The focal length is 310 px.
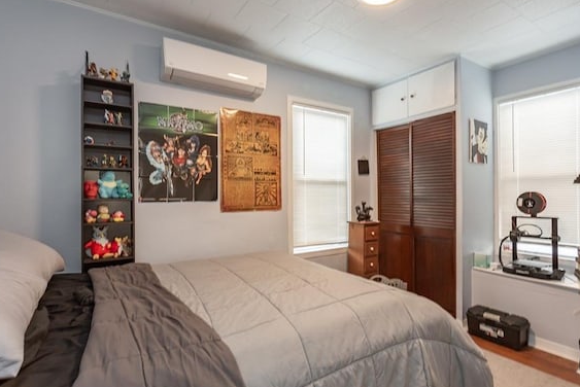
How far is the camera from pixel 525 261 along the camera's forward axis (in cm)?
278

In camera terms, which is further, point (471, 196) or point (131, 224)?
point (471, 196)

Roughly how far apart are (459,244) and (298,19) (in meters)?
2.49

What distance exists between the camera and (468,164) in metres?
3.01

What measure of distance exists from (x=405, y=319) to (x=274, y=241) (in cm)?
183

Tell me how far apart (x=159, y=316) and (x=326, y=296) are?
777mm

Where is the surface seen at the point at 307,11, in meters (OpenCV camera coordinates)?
(0.13, -1.36, 2.35)

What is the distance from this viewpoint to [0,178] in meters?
2.11

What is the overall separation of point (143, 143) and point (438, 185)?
9.17ft

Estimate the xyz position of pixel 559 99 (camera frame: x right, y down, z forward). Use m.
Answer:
(2.48, -0.87, 2.78)

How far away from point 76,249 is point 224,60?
186 cm

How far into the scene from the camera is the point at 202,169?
110 inches

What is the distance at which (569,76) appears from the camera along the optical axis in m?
2.70

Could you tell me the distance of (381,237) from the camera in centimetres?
384

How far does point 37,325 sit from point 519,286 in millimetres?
3332

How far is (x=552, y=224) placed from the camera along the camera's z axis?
260cm

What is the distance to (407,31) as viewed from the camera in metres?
2.58

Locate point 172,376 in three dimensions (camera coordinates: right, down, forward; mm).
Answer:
(-358, 560, 973)

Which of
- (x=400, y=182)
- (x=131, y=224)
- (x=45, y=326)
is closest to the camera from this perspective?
(x=45, y=326)

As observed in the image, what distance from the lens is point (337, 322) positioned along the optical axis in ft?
4.47

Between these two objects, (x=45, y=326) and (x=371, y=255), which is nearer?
(x=45, y=326)

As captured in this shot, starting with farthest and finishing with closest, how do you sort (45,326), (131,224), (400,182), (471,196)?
(400,182), (471,196), (131,224), (45,326)

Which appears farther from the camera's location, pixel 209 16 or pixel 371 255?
pixel 371 255
